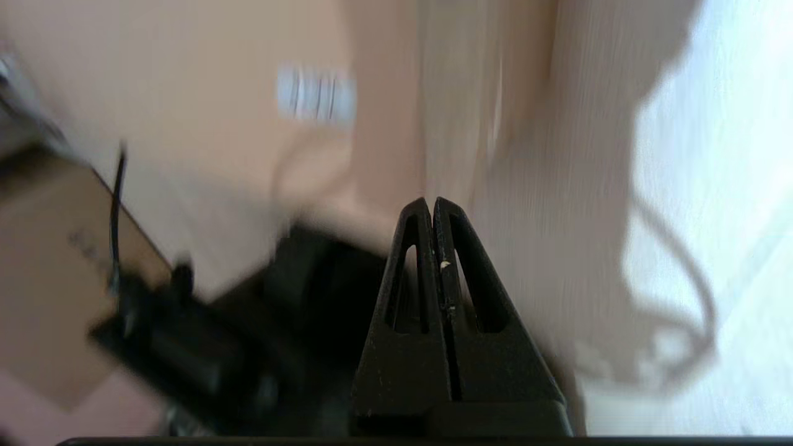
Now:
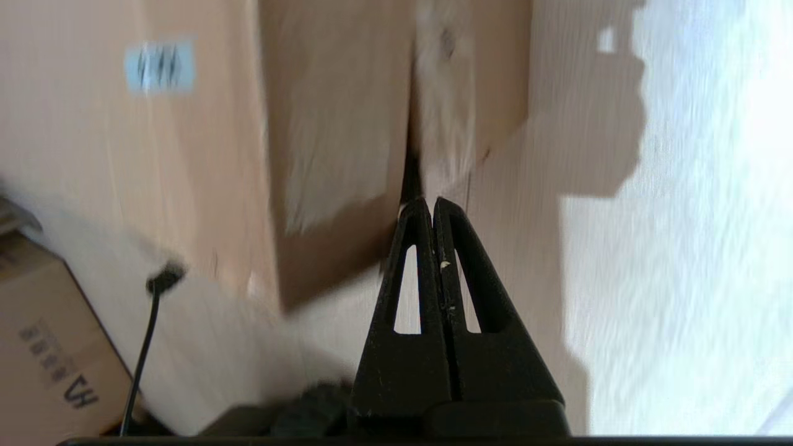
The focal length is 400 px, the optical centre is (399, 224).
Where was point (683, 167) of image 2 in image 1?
out of view
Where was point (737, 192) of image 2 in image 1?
out of view
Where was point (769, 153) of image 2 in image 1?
out of view
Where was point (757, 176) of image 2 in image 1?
out of view
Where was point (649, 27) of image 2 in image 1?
out of view
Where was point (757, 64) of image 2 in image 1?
out of view
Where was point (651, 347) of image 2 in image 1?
[716, 23]
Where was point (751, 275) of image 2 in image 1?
out of view
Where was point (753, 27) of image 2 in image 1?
out of view
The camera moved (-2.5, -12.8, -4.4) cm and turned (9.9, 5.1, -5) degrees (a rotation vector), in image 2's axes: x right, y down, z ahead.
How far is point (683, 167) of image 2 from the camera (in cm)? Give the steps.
Same point in image 1: out of view, so can't triangulate
Estimated depth ≈ 20.2 cm
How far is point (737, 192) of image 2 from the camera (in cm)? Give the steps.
Same point in image 1: out of view, so can't triangulate
Estimated depth ≈ 19.4 cm
